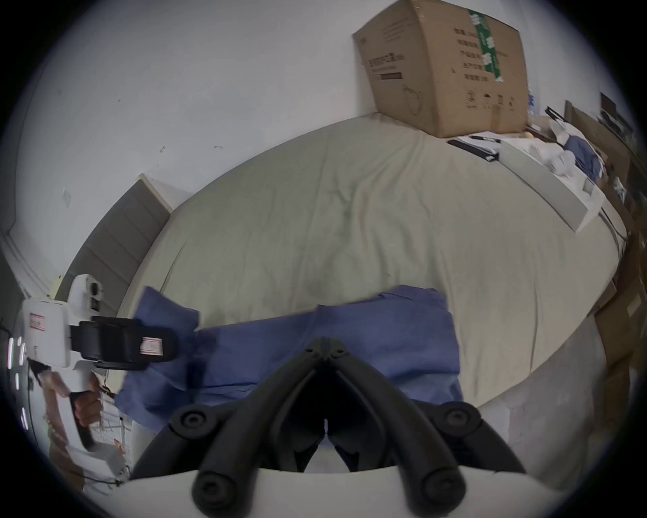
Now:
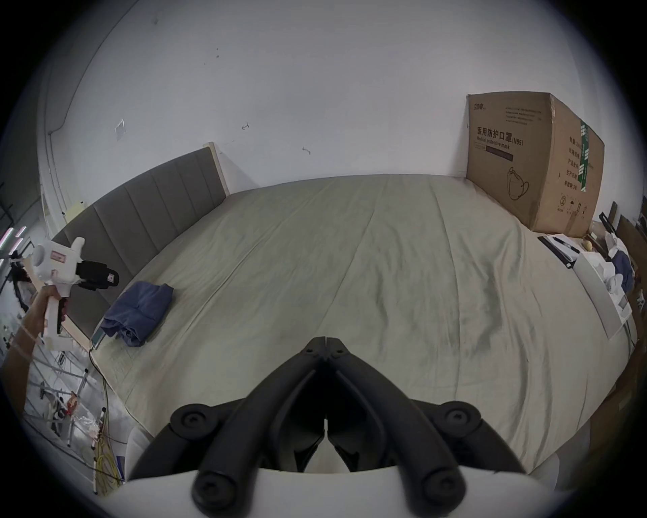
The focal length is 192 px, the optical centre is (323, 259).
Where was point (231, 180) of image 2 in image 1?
[170, 198]
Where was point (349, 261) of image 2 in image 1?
[233, 232]
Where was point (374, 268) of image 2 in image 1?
[248, 231]
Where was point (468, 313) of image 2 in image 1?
[317, 242]
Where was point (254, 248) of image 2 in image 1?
[181, 250]
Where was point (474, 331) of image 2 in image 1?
[319, 258]
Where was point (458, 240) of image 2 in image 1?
[331, 176]
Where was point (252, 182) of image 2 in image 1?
[187, 193]
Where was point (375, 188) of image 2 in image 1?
[276, 157]
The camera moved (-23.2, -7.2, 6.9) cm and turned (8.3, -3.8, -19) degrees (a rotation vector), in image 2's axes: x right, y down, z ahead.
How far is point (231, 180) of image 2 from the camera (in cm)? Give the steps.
Match in image 1: (170, 198)
Lens distortion: too large to triangulate
Depth ~ 109.8 cm
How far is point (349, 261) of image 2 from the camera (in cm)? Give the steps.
Match in image 1: (233, 232)
Lens distortion: too large to triangulate
Depth ~ 41.0 cm
